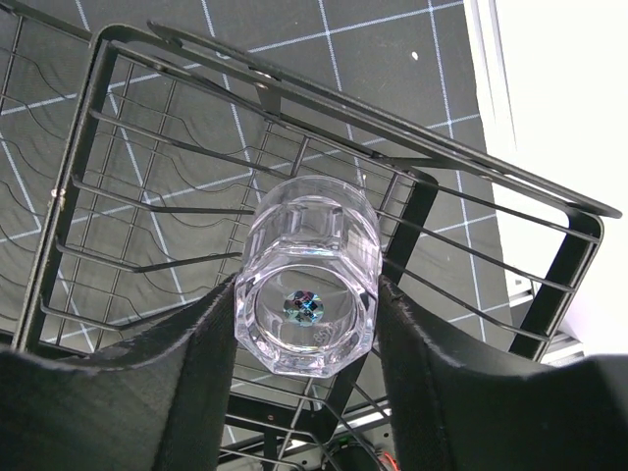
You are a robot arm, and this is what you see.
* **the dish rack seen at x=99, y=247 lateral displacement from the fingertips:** Left: 21.0 cm.
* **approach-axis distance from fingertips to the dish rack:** 14.8 cm.
